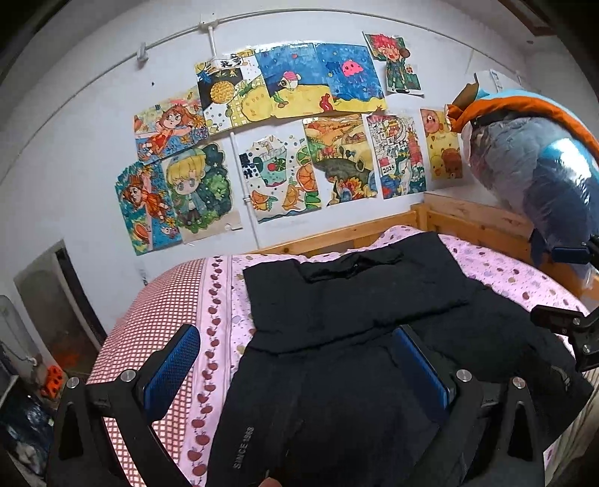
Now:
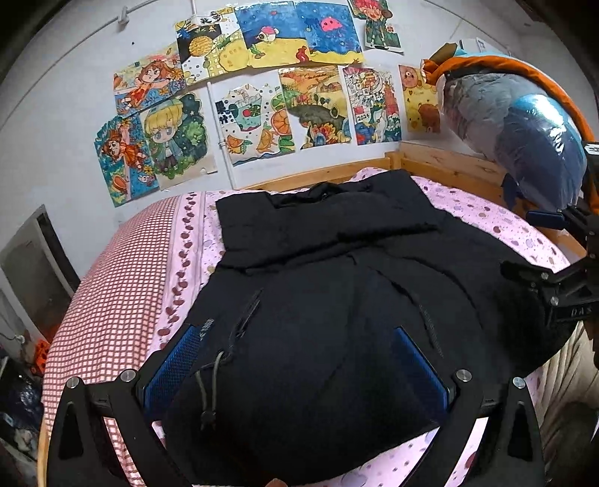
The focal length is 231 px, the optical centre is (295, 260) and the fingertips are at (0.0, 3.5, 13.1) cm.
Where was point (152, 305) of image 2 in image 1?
[182, 389]
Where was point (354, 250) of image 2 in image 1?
[388, 335]
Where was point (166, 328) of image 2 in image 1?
[200, 419]
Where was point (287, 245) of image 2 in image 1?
[321, 332]
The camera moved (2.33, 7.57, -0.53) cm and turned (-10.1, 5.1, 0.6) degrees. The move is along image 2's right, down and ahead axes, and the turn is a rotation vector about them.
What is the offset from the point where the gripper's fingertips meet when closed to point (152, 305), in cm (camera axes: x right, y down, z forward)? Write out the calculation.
In image 1: (182, 389)
Lens distortion: too large to triangulate
Estimated depth ~ 28.9 cm
Right of the camera ~ -21.1 cm
Down from the camera ~ 6.6 cm
Offset = (right, down, depth) - fingertips = (-21.1, 6.6, 28.9) - (0.0, 3.5, 13.1) = (-21.1, 3.1, 15.8) cm
If I closed now, would that point be between the fingertips? no
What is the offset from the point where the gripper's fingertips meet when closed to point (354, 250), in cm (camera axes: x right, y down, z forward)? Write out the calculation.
In image 1: (388, 335)
Lens distortion: too large to triangulate
Estimated depth ~ 36.1 cm
Right of the camera ~ 9.4 cm
Down from the camera ~ -1.6 cm
Offset = (right, down, depth) - fingertips = (9.4, -1.6, 36.1) - (0.0, 3.5, 13.1) = (9.4, -5.1, 23.0) cm
If I closed now, would that point be between the fingertips? no
